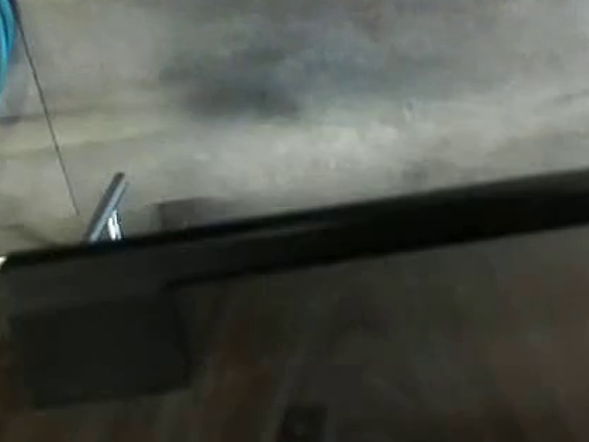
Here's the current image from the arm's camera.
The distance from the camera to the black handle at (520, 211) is 21.8 centimetres.
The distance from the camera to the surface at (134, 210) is 100.7 centimetres.
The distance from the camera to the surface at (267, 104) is 96.5 centimetres.
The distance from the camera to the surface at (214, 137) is 97.8 centimetres.
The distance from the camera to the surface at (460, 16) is 92.9 centimetres.
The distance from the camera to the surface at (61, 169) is 99.5 centimetres.
